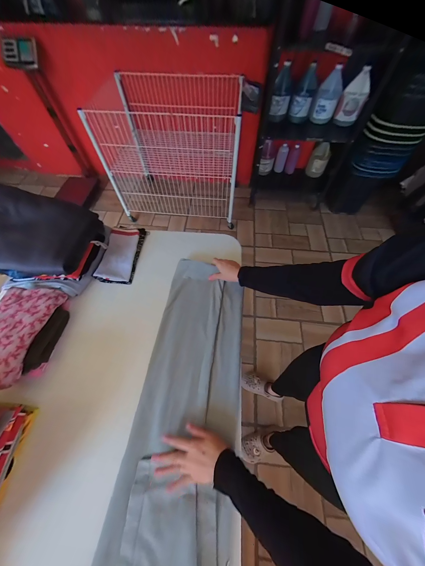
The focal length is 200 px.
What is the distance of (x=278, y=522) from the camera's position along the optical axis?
0.305m

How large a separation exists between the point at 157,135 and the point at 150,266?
3.460ft

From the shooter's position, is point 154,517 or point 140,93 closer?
point 154,517

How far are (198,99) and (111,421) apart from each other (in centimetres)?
188.9

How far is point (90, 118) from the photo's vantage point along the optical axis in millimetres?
1091

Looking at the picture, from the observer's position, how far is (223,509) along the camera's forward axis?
0.377 metres

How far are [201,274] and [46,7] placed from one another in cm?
215.2

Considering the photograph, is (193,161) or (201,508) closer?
(201,508)

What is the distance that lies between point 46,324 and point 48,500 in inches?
14.91

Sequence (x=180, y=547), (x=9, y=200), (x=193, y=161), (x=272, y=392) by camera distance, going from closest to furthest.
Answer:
(x=180, y=547) < (x=9, y=200) < (x=272, y=392) < (x=193, y=161)

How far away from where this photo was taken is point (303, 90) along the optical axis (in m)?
1.352

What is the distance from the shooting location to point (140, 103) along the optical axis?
1440mm

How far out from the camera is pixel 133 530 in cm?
36.2

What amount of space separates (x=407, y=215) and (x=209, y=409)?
6.578 ft

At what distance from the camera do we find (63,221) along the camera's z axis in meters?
0.552

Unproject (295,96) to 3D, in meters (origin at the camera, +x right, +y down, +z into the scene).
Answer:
(0.553, -1.248, 1.330)

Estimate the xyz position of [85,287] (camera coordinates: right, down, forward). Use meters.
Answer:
(-0.386, 0.014, 0.604)

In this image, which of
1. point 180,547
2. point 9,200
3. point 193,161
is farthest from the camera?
point 193,161

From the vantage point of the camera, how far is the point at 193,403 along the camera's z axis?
487 millimetres

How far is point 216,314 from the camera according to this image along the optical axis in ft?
1.855

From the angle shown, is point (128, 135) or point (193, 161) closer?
point (128, 135)

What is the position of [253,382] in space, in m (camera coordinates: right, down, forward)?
(0.226, 0.544, 1.086)

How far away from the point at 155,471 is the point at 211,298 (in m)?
0.390
